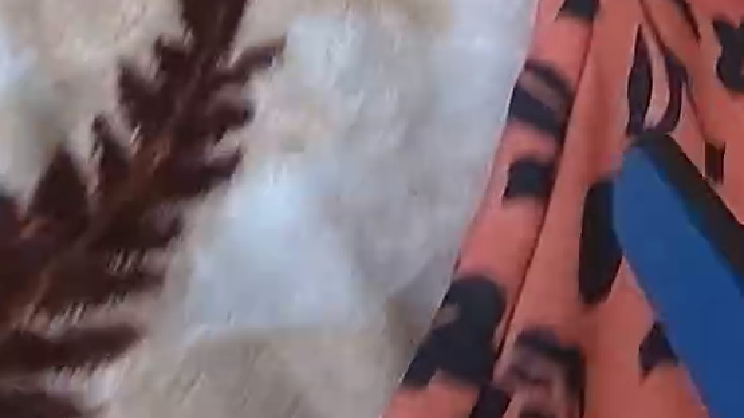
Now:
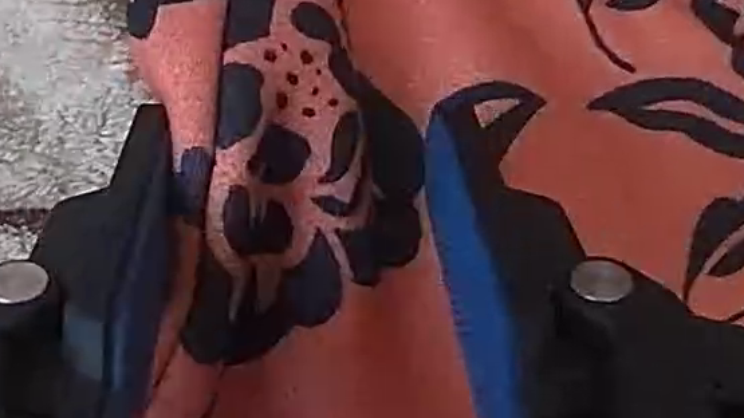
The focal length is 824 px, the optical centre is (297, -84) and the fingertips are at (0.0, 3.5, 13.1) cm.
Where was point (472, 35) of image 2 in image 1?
[670, 411]
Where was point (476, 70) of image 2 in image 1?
out of view
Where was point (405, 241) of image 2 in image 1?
out of view
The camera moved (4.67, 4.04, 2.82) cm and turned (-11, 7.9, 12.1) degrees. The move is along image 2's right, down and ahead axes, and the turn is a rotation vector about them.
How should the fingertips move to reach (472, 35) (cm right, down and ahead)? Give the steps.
Match in image 1: (670, 411)
Lens distortion: too large to triangulate
Depth ≈ 14.1 cm
Right of the camera = (x − centre x) × depth ÷ focal length = (472 − 297) × 14.1 ÷ 824 = 3.0 cm
Down from the camera = (y − centre y) × depth ÷ focal length = (35 − (-84)) × 14.1 ÷ 824 = 2.0 cm
From the fingertips = (right, down, depth) − fingertips = (3.0, 2.0, 14.1) − (0.0, 3.5, 13.1) = (3.0, -1.5, 1.0) cm
Between the fingers? maybe
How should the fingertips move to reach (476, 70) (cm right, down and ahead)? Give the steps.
Match in image 1: out of view, so can't triangulate
Depth ≈ 13.7 cm
Right of the camera = (x − centre x) × depth ÷ focal length = (476 − 297) × 13.7 ÷ 824 = 3.0 cm
Down from the camera = (y − centre y) × depth ÷ focal length = (70 − (-84)) × 13.7 ÷ 824 = 2.6 cm
From the fingertips = (right, down, depth) − fingertips = (3.0, 2.6, 13.7) − (0.0, 3.5, 13.1) = (3.0, -0.9, 0.6) cm
Between the fingers? maybe
